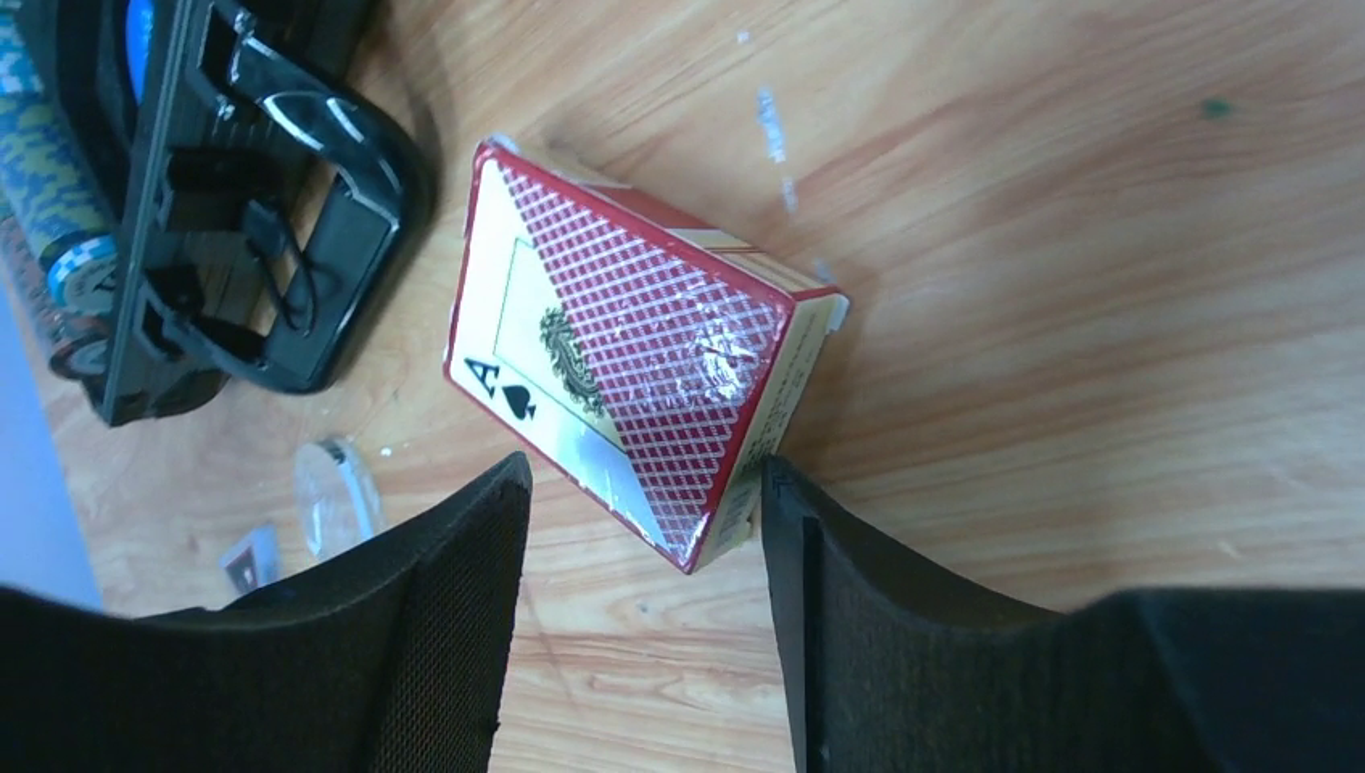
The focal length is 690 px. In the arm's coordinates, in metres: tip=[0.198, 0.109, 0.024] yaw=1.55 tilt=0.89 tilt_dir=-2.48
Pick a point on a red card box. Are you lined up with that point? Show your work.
Red card box: at (636, 385)
Going straight down, the gripper lands at: (648, 473)
Gap right in the picture ≈ 0.000 m
Gap up in the picture ≈ 0.020 m
Picture right, in the arm's axes = (cos(yaw), sin(yaw)) = (cos(1.55), sin(1.55)) = (0.021, 1.000)
Picture up, in the arm's axes = (-sin(yaw), cos(yaw)) = (-1.000, 0.021)
Move = gap right × picture right + gap up × picture up = 0.000 × (0.021, 1.000) + 0.020 × (-1.000, 0.021) = (-0.020, 0.000) m
New position = tip + move = (0.198, 0.109) + (-0.020, 0.000) = (0.178, 0.109) m
Distance to move = √((-0.020)² + 0.000²) = 0.02000 m
Lined up (within 0.02 m)? 0.02000 ≥ 0.02, so no
